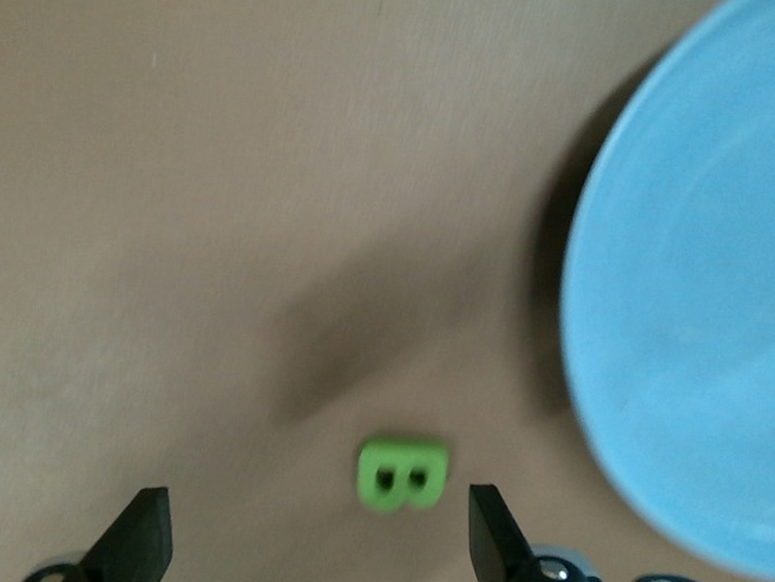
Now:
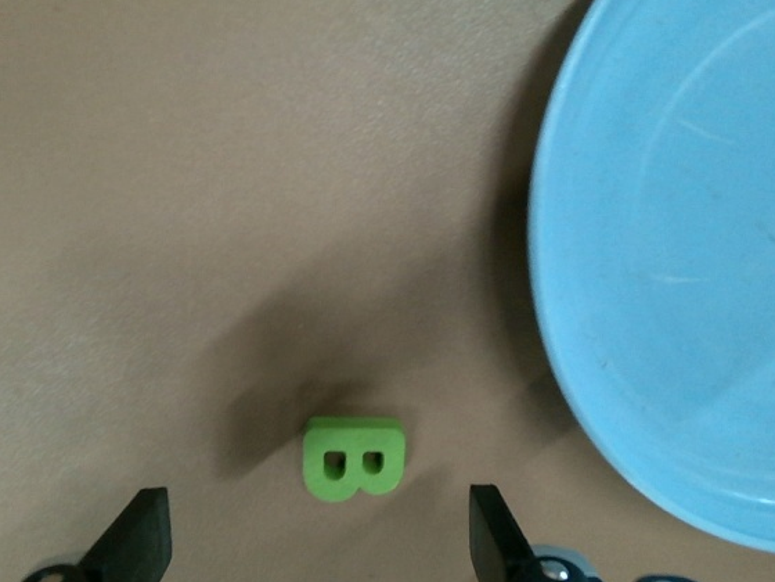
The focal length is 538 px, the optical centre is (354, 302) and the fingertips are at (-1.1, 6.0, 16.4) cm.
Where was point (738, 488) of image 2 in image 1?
[739, 517]
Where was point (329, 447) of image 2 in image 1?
[381, 464]
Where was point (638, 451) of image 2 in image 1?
[649, 483]
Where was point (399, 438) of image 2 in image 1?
[442, 456]
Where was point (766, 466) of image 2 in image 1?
[765, 500]
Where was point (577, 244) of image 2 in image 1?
[604, 299]
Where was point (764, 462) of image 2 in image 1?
[763, 496]
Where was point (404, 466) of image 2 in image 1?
[445, 481]
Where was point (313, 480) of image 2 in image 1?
[365, 493]
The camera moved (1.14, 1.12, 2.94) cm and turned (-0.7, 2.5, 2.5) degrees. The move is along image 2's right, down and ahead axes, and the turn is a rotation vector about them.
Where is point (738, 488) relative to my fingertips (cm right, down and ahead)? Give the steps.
In image 1: (739, 517)
Lens distortion: small
With the camera's turn undone = (739, 517) rotated by (0.7, -2.5, -2.5) degrees = (711, 487)
Shift in x = 711 − 738 = -27 px
Pixels from centre = 711 − 354 = 357 px
Depth = (focal length × move right − pixels from centre × move ahead) ÷ shift = (538 × 1.14 − 357 × 2.94) ÷ (-27) = (613.32 − 1049.58) ÷ (-27) = -436.26 ÷ (-27) = 16.2 cm
Right of the camera ≈ 11.7 cm
Down from the camera ≈ 5.7 cm
Offset = (right, down, depth) − fingertips = (11.7, 5.7, 16.2) − (-1.1, 6.0, 16.4) = (12.8, -0.3, -0.2) cm
Would closing now pinch that exact spot? no
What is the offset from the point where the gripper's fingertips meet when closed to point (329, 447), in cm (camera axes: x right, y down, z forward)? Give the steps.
In image 1: (381, 464)
Lens distortion: small
With the camera's turn undone = (381, 464) rotated by (0.7, -2.5, -2.5) degrees = (364, 456)
Shift in x = 364 − 329 = 35 px
Pixels from centre = 364 − 354 = 10 px
Depth = (focal length × move right − pixels from centre × move ahead) ÷ shift = (538 × 1.14 − 10 × 2.94) ÷ 35 = (613.32 − 29.4) ÷ 35 = 583.92 ÷ 35 = 16.7 cm
Right of the camera = (x − centre x) × depth ÷ focal length = (329 − 354) × 16.7 ÷ 538 = -0.8 cm
Down from the camera = (y − centre y) × depth ÷ focal length = (447 − 302) × 16.7 ÷ 538 = 4.5 cm
Offset = (right, down, depth) − fingertips = (-0.8, 4.5, 16.7) − (-1.1, 6.0, 16.4) = (0.3, -1.5, 0.3) cm
Would closing now pinch that exact spot? maybe
